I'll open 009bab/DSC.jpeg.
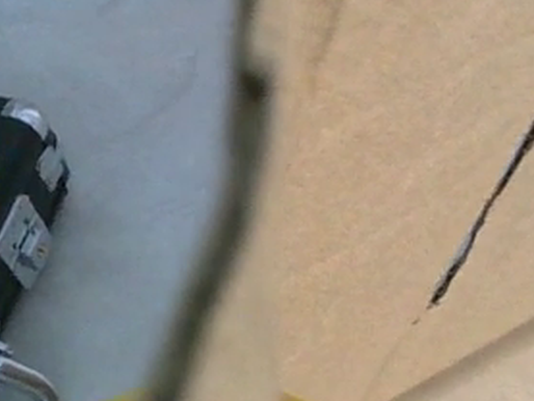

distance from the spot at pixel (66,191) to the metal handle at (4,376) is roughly 93 mm
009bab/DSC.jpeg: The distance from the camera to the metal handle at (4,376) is 288 mm.
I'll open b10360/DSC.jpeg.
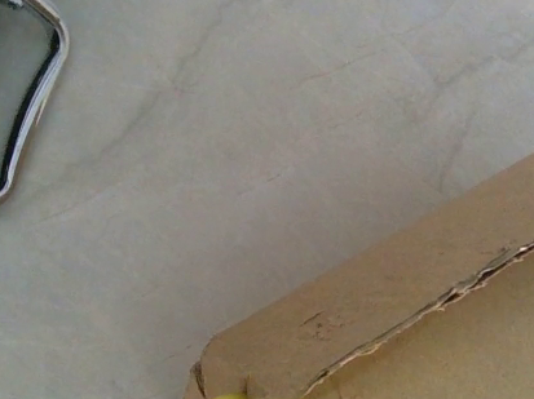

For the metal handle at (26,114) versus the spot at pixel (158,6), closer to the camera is the metal handle at (26,114).
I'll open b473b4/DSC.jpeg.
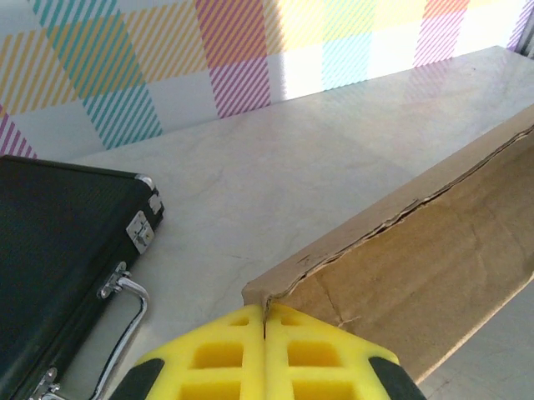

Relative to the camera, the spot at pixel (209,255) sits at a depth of 334 mm.
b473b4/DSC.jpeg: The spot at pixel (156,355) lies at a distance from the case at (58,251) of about 253 mm.
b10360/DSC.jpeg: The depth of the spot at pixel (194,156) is 271 mm.
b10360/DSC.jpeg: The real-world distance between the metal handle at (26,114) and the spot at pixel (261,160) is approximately 121 mm.
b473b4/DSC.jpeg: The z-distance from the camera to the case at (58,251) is 270 mm.
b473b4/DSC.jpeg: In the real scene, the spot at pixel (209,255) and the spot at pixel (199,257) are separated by 9 mm, point to point.
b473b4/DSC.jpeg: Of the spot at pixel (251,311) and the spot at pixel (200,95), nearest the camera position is the spot at pixel (251,311).
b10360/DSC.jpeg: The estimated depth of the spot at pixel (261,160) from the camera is 285 mm.
